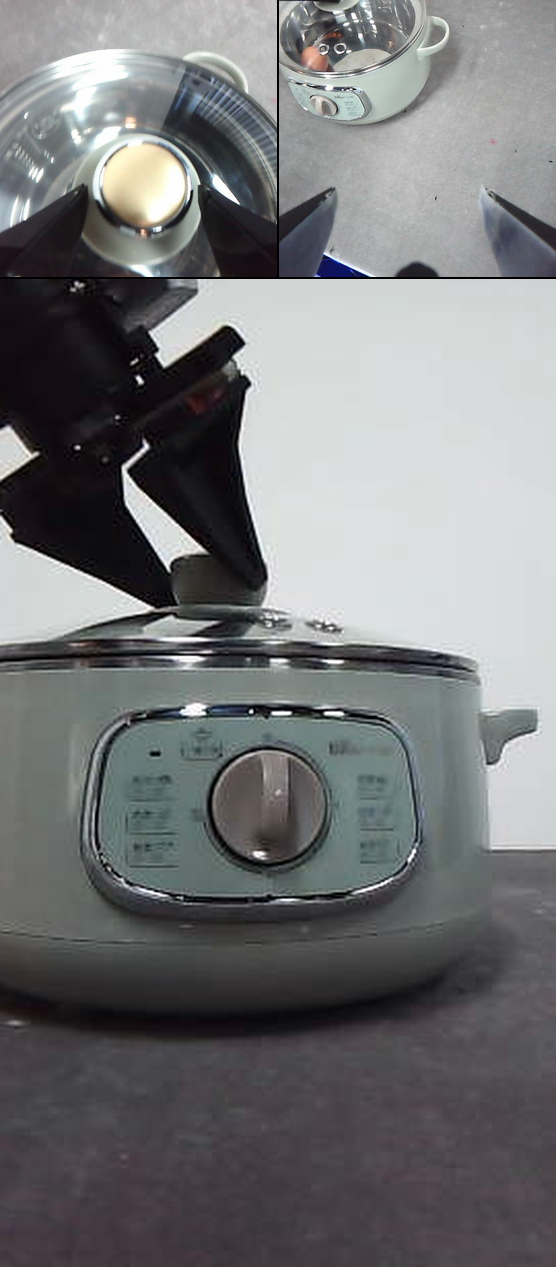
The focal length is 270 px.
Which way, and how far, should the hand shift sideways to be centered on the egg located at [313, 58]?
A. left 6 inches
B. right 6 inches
A
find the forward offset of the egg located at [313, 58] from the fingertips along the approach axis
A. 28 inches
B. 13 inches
B
